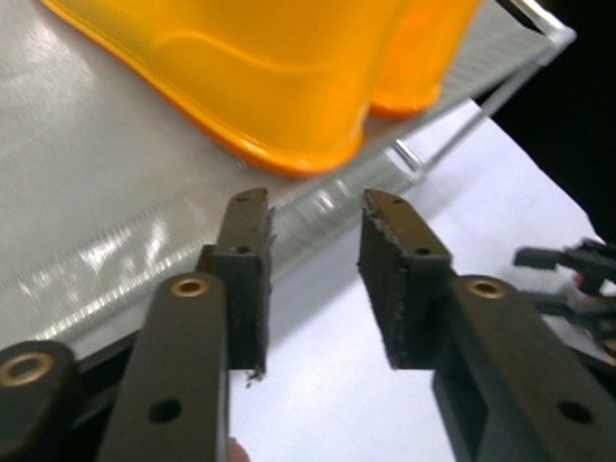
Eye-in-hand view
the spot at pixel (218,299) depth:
7.2 centimeters
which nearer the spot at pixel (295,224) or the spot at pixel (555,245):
the spot at pixel (295,224)
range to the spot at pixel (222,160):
17.8 centimeters
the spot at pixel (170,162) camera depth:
17.1 centimeters
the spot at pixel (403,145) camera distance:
48.4 centimeters
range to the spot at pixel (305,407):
32.1 centimeters
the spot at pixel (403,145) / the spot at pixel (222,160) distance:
34.5 centimeters
